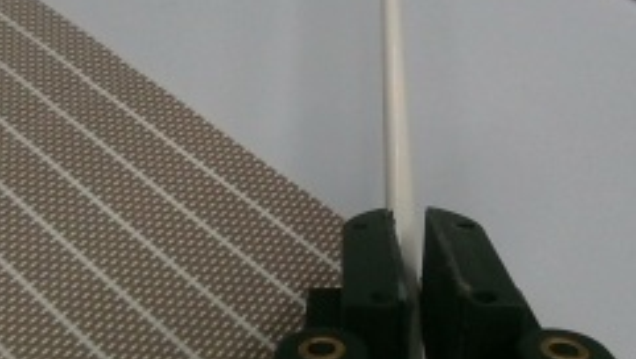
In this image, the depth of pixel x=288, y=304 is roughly 13.6 cm.
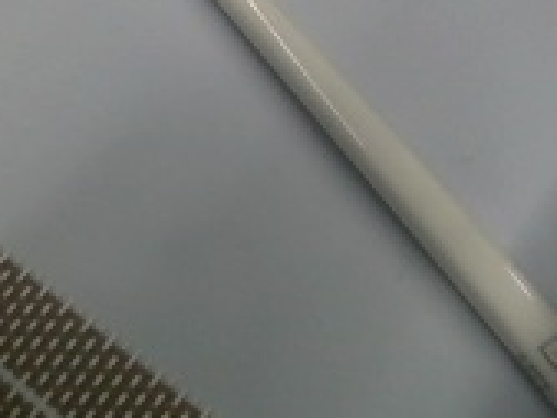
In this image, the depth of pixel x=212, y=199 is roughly 10.8 cm.
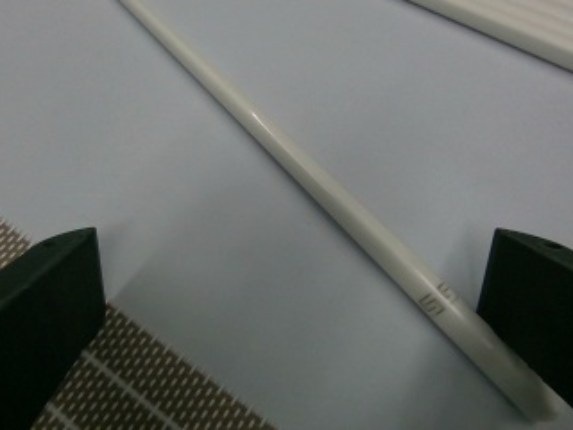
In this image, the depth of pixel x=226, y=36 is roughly 13.8 cm.
